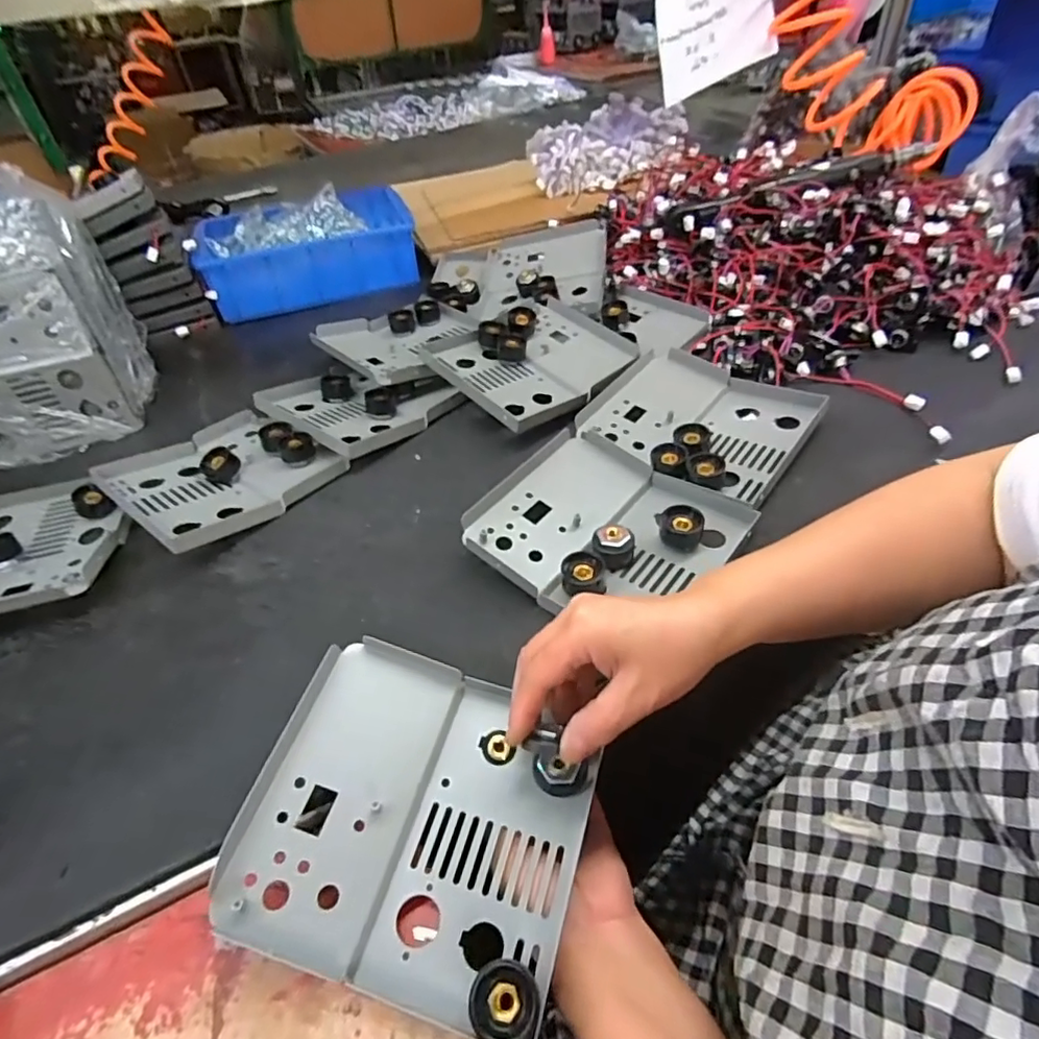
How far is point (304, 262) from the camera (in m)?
0.831
